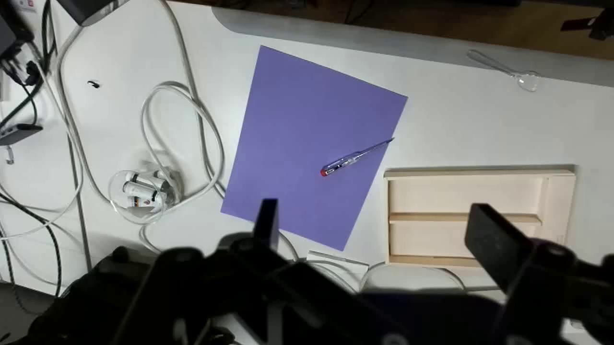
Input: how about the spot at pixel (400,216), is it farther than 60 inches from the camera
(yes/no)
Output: No
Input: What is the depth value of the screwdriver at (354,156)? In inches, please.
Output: 24.6
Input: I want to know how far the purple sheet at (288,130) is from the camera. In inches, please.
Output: 24.9
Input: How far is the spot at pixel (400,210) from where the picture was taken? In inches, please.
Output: 25.3
